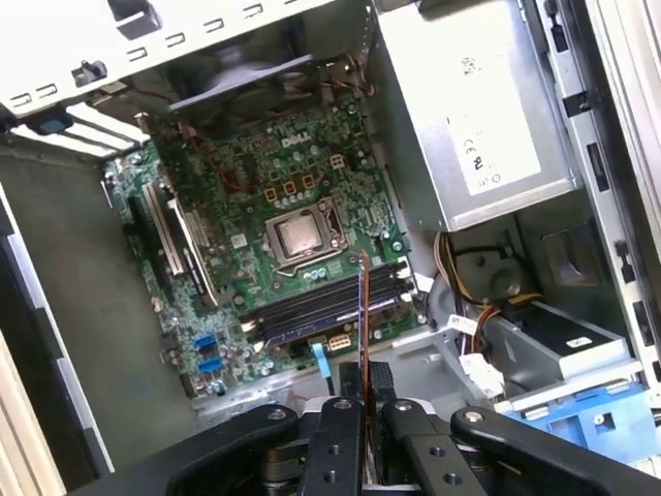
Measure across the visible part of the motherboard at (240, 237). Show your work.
Real size: about 24.5 cm
Endpoints: (141, 271), (387, 189)
Size in the image = sqrt((387 - 141)^2 + (271 - 189)^2) = 259 px
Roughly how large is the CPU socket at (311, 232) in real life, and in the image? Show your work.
Real size: about 6.6 cm
Endpoints: (272, 247), (339, 222)
Size in the image = sqrt((339 - 272)^2 + (247 - 222)^2) = 72 px
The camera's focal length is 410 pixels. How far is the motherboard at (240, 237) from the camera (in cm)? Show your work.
Depth = focal length * real size / size in the image = 410 * 24.5 / 259 = 38.8 cm
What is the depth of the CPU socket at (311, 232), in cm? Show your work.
Depth = focal length * real size / size in the image = 410 * 6.6 / 72 = 37.6 cm
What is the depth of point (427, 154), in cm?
23.3
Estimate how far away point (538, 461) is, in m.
0.087
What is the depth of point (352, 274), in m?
0.377
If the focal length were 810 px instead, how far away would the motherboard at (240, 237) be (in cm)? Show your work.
Depth = focal length * real size / size in the image = 810 * 24.5 / 259 = 76.6 cm
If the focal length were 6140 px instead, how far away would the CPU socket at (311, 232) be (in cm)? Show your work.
Depth = focal length * real size / size in the image = 6140 * 6.6 / 72 = 562.8 cm
